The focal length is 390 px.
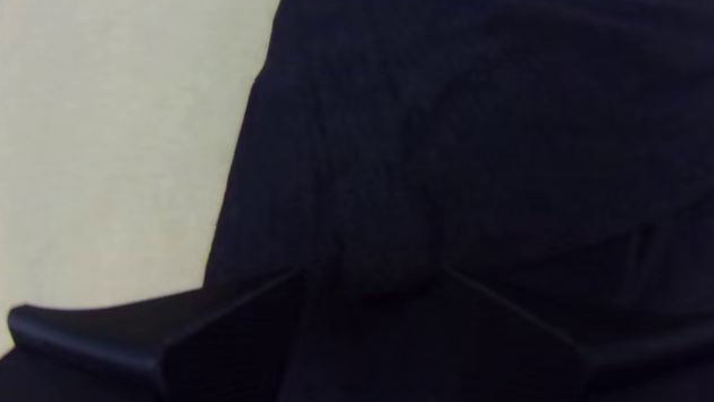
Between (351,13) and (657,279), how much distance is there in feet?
0.53

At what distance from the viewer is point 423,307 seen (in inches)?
4.74

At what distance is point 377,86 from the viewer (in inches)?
5.38

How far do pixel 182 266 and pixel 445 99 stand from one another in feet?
0.38

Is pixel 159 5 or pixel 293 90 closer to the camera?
pixel 293 90

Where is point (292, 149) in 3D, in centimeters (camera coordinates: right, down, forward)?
(-2.3, -1.8, 13.5)

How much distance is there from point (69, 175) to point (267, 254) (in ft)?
0.37

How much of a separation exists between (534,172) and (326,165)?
72 mm

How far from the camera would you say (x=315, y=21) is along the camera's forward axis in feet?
0.48

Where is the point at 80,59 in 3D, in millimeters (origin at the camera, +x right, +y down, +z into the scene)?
(-151, -73, 163)

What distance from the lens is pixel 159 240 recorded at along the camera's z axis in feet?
0.46

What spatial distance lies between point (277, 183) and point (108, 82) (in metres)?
0.11

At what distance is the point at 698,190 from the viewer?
4.71 inches

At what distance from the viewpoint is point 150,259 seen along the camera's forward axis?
0.454 ft

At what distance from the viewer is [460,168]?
0.423ft

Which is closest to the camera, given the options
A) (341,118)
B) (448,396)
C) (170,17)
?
(448,396)

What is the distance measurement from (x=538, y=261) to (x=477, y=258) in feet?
0.07

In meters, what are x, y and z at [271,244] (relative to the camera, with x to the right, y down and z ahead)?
(-0.028, 0.015, 0.128)

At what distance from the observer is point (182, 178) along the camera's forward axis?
14.4 centimetres

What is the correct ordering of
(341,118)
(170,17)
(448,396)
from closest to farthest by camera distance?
(448,396)
(341,118)
(170,17)

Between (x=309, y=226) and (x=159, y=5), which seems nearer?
(x=309, y=226)

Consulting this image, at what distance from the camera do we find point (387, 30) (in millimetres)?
141
